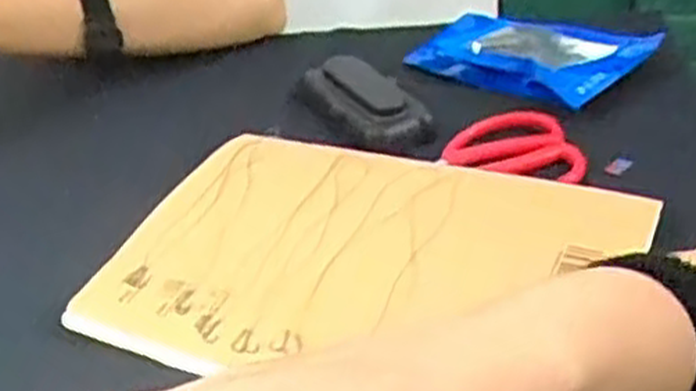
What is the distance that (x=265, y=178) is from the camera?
523 mm

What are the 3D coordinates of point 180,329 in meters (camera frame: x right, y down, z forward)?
(-0.082, 0.065, 0.430)

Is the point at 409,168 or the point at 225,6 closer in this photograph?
the point at 409,168

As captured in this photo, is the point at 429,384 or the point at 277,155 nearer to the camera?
the point at 429,384

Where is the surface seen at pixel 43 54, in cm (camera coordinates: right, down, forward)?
(-23.1, -10.7, 67.4)

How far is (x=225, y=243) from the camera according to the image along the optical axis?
49.2cm

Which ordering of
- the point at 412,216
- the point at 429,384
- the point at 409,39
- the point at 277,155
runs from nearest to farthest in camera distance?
the point at 429,384, the point at 412,216, the point at 277,155, the point at 409,39

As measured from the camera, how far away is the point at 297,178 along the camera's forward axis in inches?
20.48

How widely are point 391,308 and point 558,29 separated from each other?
0.291m

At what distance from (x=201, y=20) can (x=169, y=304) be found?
35.9 centimetres

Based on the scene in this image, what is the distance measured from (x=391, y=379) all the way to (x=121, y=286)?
271 millimetres

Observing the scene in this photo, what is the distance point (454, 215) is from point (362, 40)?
282mm

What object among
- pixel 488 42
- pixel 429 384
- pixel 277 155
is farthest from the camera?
pixel 488 42

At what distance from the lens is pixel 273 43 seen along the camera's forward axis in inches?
28.17

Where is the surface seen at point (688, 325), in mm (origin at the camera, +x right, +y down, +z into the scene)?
(98, 37, 254)

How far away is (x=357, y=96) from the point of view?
0.585m

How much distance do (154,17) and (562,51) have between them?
349 millimetres

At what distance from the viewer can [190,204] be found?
51.1 cm

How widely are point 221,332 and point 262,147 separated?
0.157m

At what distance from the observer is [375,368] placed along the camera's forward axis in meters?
0.226

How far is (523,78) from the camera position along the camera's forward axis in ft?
1.990

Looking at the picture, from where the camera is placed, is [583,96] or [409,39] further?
[409,39]

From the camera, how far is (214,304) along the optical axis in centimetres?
44.4
